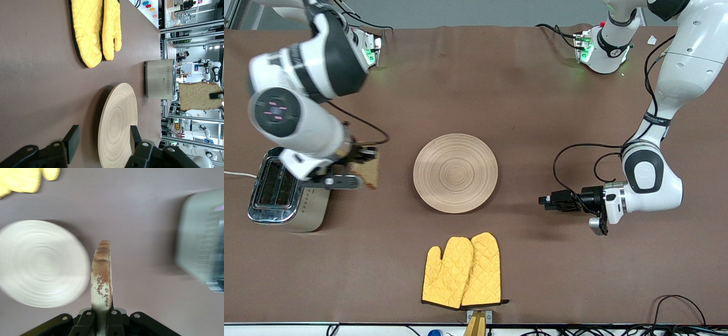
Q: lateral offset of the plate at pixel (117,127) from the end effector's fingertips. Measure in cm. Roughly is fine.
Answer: 3 cm to the right
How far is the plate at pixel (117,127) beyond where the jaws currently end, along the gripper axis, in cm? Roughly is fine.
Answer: 32 cm
